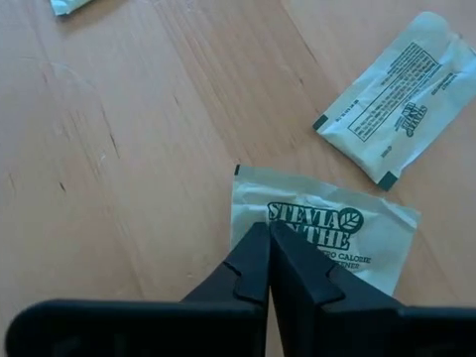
- Looking at the Truvia sachet at (405, 99), how wide is it? I need it in inches. Just the number.
= 1.3
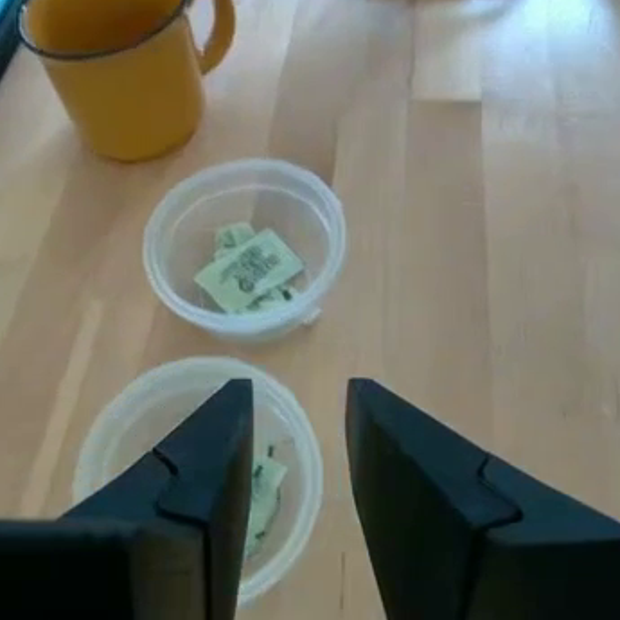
- Looking at the pale green sachet at (261, 265), how wide is it? I need it in inches. Just the number.
= 1.3
